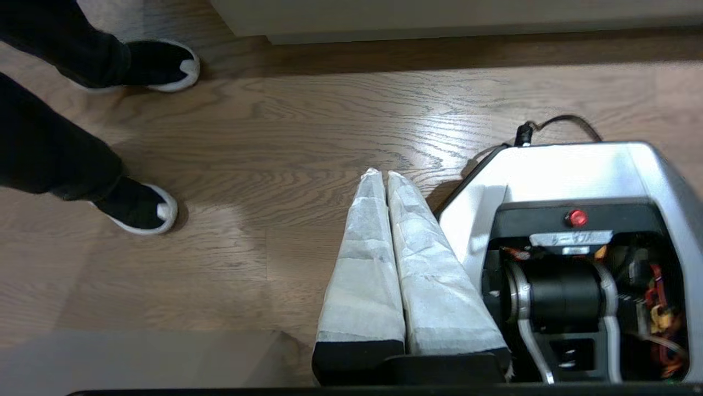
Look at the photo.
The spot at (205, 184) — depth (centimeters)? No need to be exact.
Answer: ~85 centimeters
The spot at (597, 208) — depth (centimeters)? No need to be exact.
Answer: ~58 centimeters
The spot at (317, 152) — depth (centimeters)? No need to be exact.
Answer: ~84 centimeters
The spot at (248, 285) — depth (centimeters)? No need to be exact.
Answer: ~84 centimeters
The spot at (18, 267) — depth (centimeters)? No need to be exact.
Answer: ~86 centimeters
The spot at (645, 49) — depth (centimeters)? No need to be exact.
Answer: ~81 centimeters
